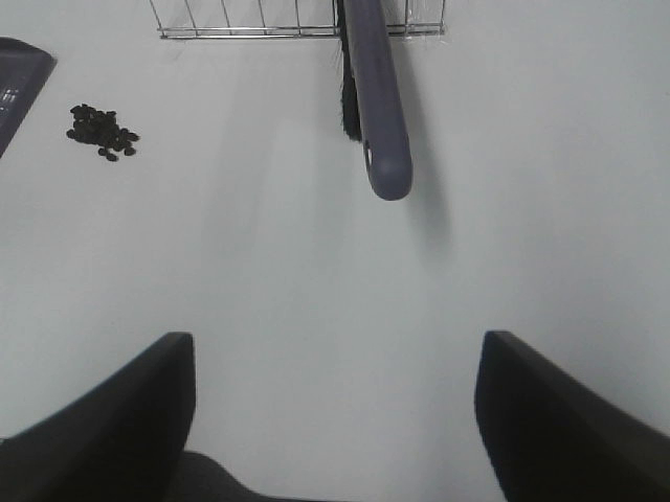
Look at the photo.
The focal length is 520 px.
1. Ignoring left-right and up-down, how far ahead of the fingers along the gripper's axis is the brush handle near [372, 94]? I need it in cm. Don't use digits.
Twenty-four centimetres
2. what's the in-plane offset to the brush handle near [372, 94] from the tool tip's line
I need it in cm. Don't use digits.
Right three centimetres, up four centimetres
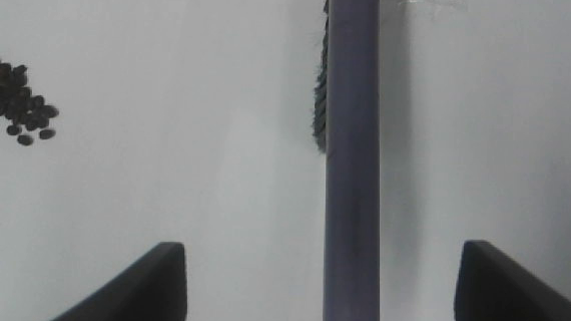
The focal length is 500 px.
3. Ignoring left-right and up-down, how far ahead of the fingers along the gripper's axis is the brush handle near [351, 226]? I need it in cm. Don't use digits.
Eleven centimetres
